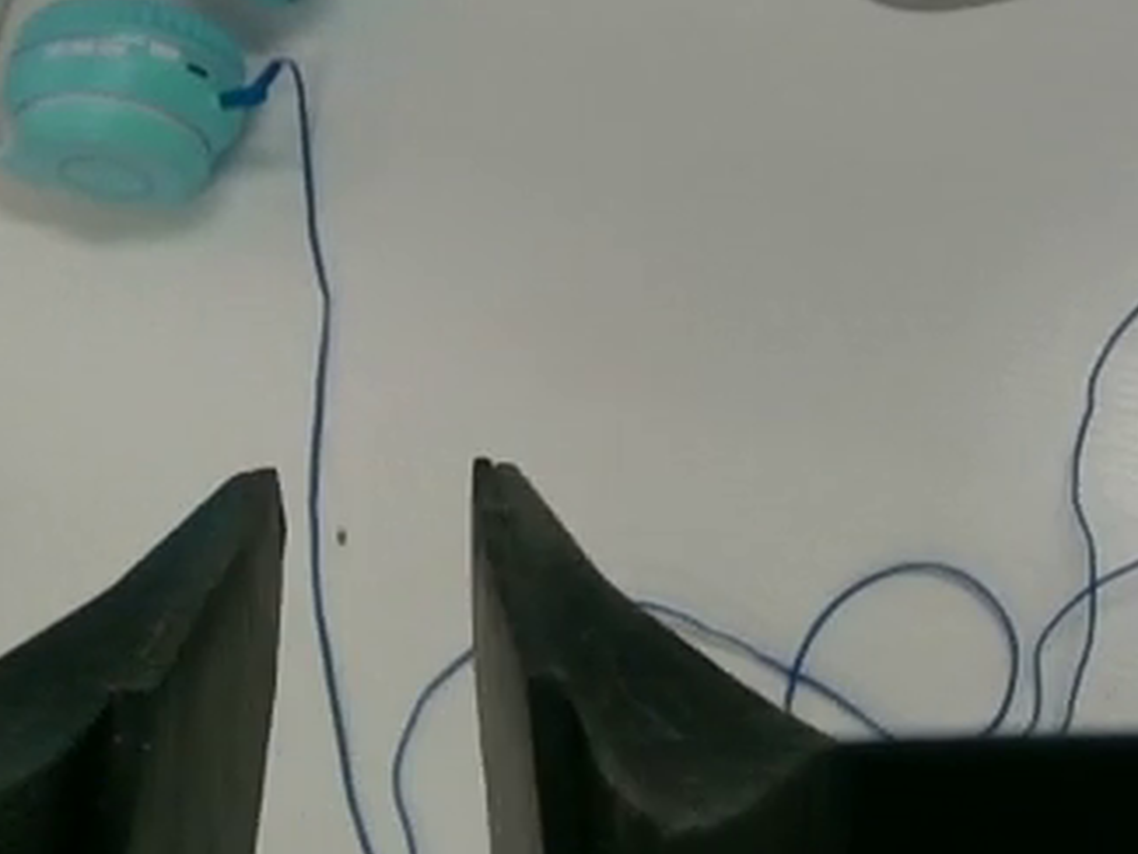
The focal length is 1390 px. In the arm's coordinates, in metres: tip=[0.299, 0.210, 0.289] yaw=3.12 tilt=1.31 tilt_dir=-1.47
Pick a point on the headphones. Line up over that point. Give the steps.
Headphones: pixel (117, 99)
Where the gripper would land: (851, 741)
Error right in the picture: about -0.196 m
Error up in the picture: about 0.210 m
Picture right, in the arm's axes = (cos(yaw), sin(yaw)) = (cos(3.12), sin(3.12)) = (-1.000, 0.022)
Picture up, in the arm's axes = (-sin(yaw), cos(yaw)) = (-0.022, -1.000)
Move = error right * picture right + error up * picture up = -0.196 * (-1.000, 0.022) + 0.210 * (-0.022, -1.000) = (0.191, -0.214) m
Target = tip + move = (0.299, 0.210) + (0.191, -0.214) = (0.490, -0.004) m
Distance to move = sqrt(0.191^2 + (-0.214)^2) = 0.287 m
Lined up already (within 0.02 m)? 0.287 >= 0.02, so no
